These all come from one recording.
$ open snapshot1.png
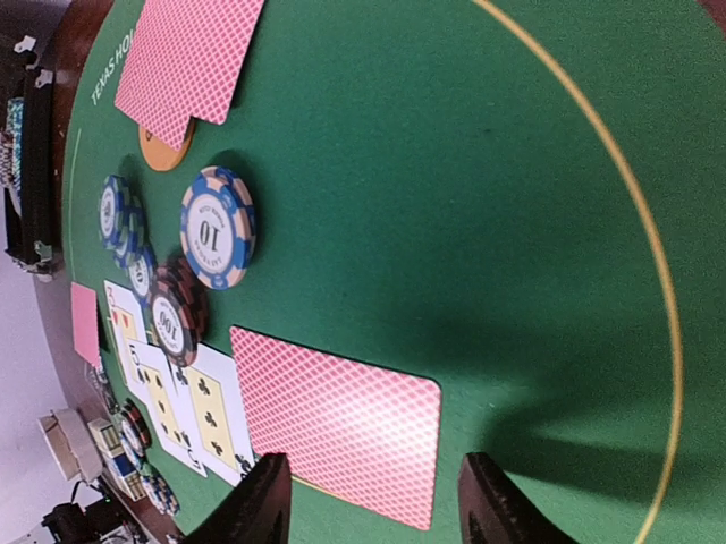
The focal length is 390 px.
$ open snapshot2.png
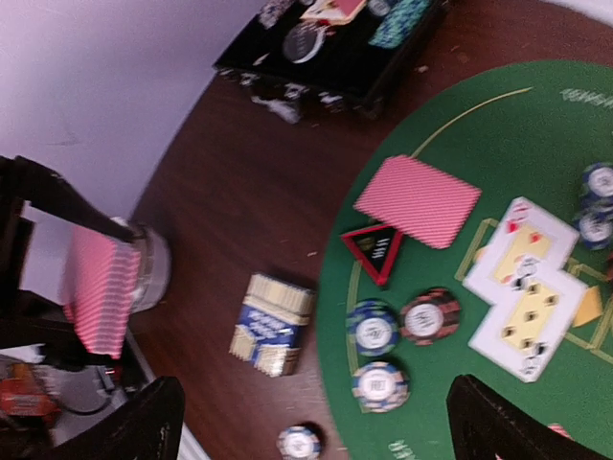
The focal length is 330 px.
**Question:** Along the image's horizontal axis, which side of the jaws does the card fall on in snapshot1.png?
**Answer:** left

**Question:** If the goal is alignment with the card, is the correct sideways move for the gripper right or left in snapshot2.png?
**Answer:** right

